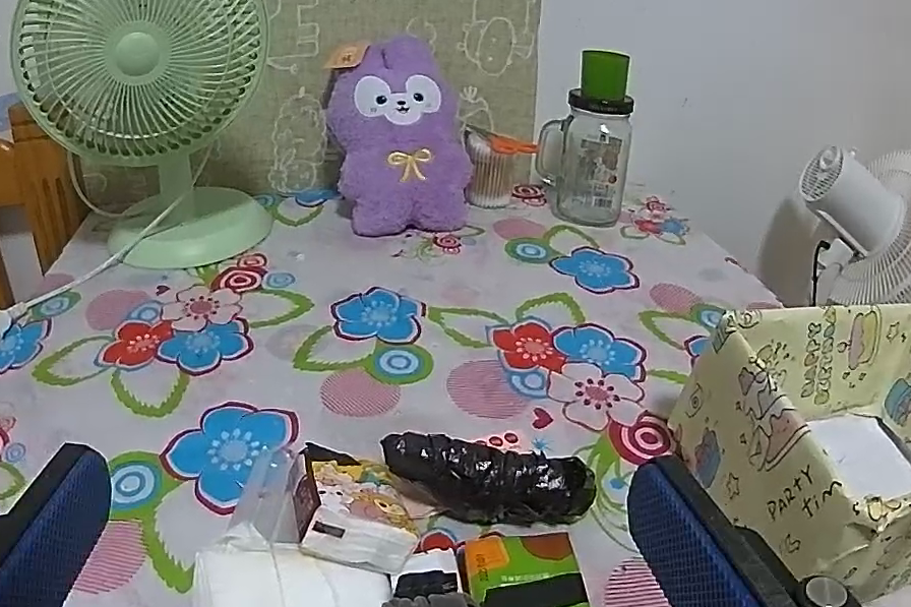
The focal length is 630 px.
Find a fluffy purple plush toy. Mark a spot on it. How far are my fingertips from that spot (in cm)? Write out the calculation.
Where the fingertips would meet: at (364, 434), depth: about 13.1 cm
Fluffy purple plush toy: at (407, 169), depth: about 61.2 cm
Forward = object depth - fingertip depth = 61.2 - 13.1 = 48.1 cm
Right of the fingertips: about 4.1 cm
Down from the fingertips: about -13.5 cm
Distance = sqrt(forward^2 + right^2 + down^2) = sqrt(48.1^2 + 4.1^2 + (-13.5)^2) = 50.1 cm
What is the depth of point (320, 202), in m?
0.712
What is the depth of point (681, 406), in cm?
33.6
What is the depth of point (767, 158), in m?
0.798
